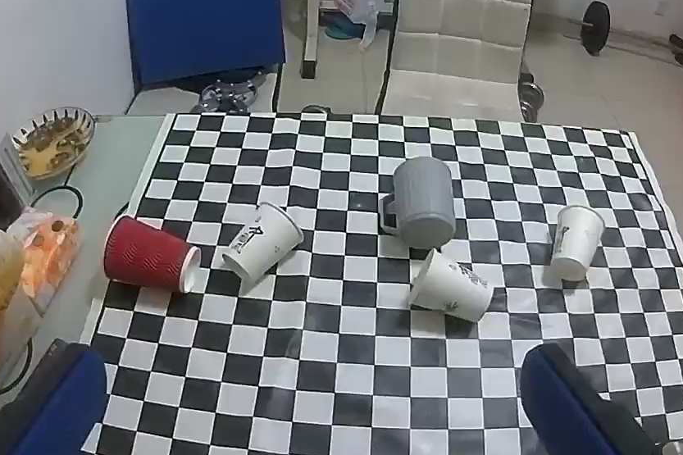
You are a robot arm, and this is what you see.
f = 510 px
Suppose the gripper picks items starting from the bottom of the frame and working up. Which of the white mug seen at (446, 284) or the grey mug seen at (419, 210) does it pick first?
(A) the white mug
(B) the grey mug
(A)
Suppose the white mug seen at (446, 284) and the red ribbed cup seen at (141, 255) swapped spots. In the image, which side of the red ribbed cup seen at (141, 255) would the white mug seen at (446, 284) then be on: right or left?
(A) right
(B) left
(B)
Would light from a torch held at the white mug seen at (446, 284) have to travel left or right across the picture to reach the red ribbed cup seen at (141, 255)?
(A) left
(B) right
(A)
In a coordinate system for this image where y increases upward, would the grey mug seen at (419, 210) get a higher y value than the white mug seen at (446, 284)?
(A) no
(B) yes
(B)
